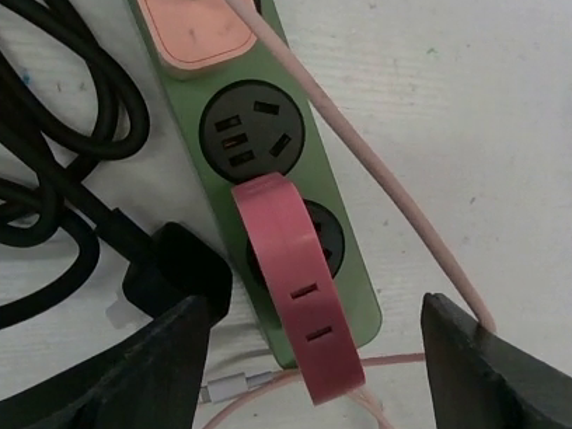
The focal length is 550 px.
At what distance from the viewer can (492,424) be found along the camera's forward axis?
81 millimetres

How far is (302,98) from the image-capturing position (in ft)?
0.639

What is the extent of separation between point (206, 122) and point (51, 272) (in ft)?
0.276

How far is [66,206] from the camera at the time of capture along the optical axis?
20.1cm

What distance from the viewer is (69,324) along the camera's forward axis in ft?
0.710

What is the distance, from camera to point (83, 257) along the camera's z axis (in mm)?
195

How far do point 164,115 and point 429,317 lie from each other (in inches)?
5.12

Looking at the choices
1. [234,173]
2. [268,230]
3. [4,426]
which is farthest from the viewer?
[234,173]

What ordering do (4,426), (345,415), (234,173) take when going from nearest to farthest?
1. (4,426)
2. (234,173)
3. (345,415)

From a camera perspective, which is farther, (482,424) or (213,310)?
(213,310)

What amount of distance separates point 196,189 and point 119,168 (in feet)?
0.095

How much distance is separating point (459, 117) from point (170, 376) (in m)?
0.177

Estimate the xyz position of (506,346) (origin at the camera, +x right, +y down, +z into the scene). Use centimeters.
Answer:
(4.3, 2.6, 10.2)

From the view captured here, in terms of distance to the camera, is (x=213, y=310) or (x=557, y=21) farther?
(x=557, y=21)

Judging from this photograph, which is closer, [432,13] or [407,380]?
[432,13]

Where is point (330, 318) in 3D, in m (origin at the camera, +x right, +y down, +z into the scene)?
(0.012, 0.028, 0.144)

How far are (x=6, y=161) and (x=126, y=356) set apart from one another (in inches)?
5.09

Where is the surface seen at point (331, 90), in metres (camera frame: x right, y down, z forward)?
(0.019, -0.051, 0.225)

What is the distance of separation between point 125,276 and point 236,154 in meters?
0.057

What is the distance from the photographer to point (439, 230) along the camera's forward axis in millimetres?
245

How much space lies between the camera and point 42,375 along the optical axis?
217 millimetres

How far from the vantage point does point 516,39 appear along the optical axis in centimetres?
23.9

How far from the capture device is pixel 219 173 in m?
0.190
